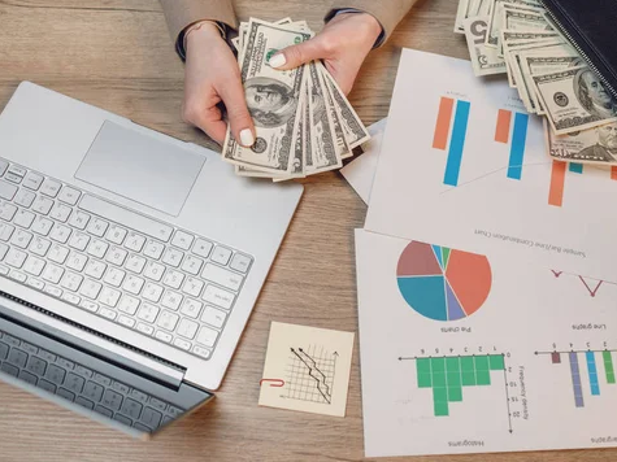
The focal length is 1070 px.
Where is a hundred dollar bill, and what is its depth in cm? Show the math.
Pixel: (268, 99)
Opposite edges: (264, 170), (273, 24)
Span in pixels = √((273 − 264)² + (170 − 24)²) = 146 px
Real span ≈ 13.7 cm
Depth = focal length × real span / span in pixels = 1070 × 13.7 / 146 = 100.4 cm
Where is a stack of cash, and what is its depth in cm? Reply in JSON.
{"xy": [548, 73], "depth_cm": 101.1}
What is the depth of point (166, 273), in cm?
95.3
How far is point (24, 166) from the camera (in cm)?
98.4
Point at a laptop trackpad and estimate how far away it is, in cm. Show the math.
Pixel: (140, 168)
Opposite edges: (87, 152), (194, 183)
Span in pixels = √((194 − 87)² + (183 − 152)²) = 111 px
Real span ≈ 10.2 cm
Depth = focal length × real span / span in pixels = 1070 × 10.2 / 111 = 98.3 cm
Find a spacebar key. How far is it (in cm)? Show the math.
Pixel: (126, 217)
Opposite edges: (81, 200), (170, 235)
Span in pixels = √((170 − 81)² + (235 − 200)²) = 96 px
Real span ≈ 8.7 cm
Depth = focal length × real span / span in pixels = 1070 × 8.7 / 96 = 97.0 cm
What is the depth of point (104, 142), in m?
0.996
